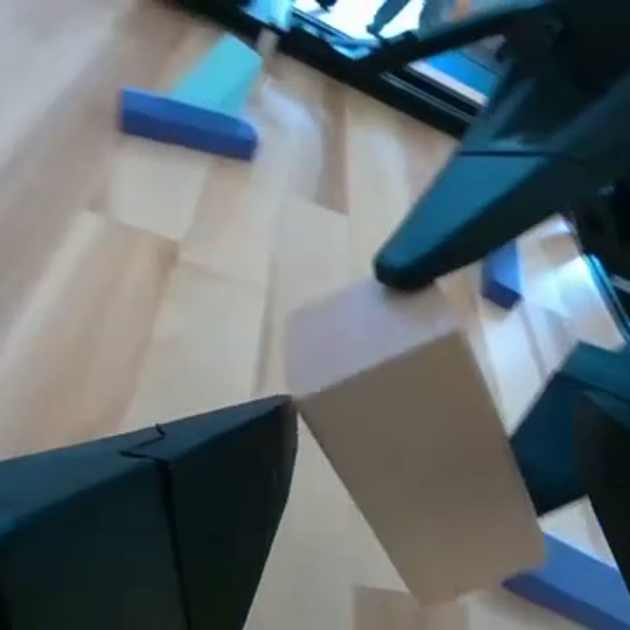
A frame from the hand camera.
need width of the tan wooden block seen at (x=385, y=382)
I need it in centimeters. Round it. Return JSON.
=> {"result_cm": 3}
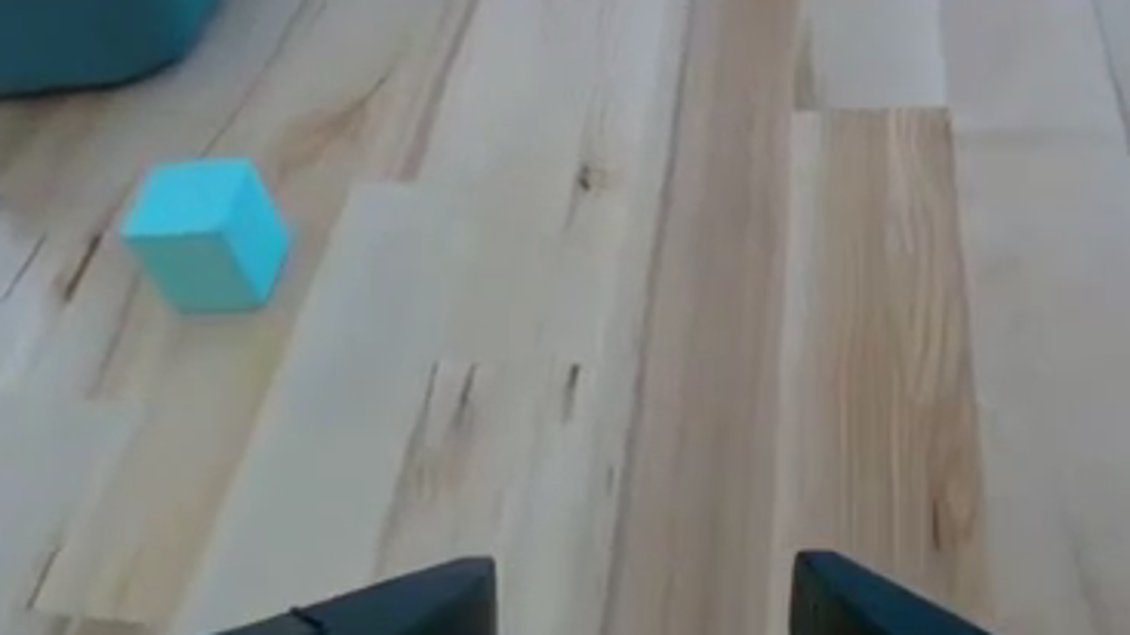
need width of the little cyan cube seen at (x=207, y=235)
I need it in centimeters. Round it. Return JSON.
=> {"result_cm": 4}
